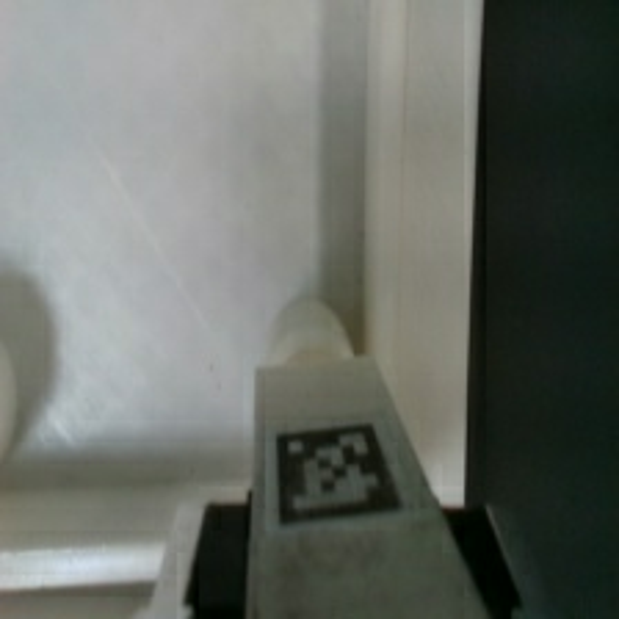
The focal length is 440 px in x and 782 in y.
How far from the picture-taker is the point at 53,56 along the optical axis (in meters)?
0.136

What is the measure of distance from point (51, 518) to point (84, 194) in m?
0.063

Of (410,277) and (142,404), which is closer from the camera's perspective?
(410,277)

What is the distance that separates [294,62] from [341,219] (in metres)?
0.033

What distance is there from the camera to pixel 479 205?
0.151m

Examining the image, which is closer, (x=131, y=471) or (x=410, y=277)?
(x=410, y=277)

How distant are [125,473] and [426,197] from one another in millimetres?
113

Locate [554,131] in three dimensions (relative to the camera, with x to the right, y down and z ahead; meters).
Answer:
(0.083, -0.034, 0.151)

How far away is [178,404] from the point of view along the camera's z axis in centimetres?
15.1

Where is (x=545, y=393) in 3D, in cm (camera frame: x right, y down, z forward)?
(8.4, 1.8, 15.9)

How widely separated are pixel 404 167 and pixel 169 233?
3.05 inches

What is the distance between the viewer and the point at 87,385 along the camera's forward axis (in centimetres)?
14.8

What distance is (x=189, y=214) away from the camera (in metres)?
0.145

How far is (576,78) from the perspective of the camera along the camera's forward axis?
15.0cm

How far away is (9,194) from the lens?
13.8 cm

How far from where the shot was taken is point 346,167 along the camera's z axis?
147 millimetres

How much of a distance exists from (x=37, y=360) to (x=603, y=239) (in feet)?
0.645

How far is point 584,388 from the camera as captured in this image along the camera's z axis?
160 millimetres

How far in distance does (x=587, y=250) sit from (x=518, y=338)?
0.030 metres

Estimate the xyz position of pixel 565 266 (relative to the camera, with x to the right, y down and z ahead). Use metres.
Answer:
(0.089, -0.008, 0.155)
